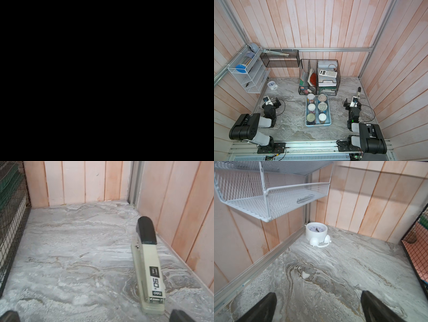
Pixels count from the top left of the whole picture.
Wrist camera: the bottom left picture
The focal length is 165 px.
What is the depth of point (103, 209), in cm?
50.9
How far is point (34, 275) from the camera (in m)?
0.293
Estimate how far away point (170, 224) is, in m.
0.418
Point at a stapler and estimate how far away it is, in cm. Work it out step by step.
Pixel: (149, 265)
Edges: (139, 217), (156, 313)
Apparent size = √((156 - 139)² + (313 - 217)²) = 97 px
Actual size ≈ 15.3 cm
Distance = focal length × actual size / apparent size = 165 × 15.3 / 97 = 26.0 cm
